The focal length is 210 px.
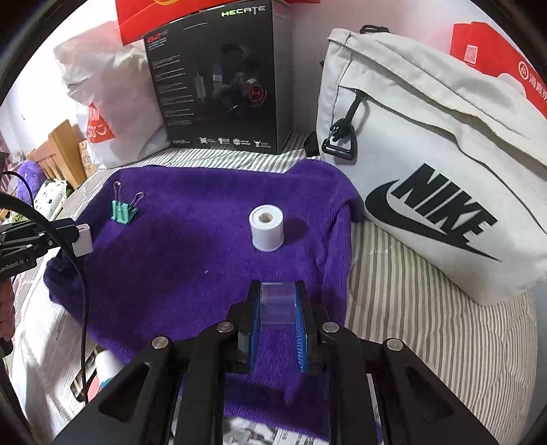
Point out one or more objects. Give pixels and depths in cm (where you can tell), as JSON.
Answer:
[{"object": "grey Nike bag", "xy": [438, 171], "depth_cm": 12.4}, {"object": "white spool", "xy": [266, 228], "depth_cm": 17.3}, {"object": "clear plastic block", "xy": [277, 303]}]

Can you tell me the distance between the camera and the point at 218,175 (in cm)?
22.2

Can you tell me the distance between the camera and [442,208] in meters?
0.132

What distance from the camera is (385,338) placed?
142 mm

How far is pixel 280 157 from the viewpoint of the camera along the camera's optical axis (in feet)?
0.991

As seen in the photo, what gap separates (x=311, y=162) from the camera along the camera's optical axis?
21.4cm

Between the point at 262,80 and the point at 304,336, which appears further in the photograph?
the point at 262,80

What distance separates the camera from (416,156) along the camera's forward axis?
0.133 m

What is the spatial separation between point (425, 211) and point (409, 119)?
7.8 centimetres

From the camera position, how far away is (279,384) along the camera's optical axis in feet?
0.398

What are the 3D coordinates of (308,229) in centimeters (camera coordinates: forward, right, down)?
(20.3, 3.0, -0.3)

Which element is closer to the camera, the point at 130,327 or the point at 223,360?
the point at 223,360

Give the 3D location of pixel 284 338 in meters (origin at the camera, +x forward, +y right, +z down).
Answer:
(0.144, 0.005, 0.079)

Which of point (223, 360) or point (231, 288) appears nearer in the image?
point (223, 360)

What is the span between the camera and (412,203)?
0.500 ft

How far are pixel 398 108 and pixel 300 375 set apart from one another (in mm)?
219

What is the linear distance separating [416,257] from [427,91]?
0.164 m

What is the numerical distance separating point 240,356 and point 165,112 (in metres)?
0.374
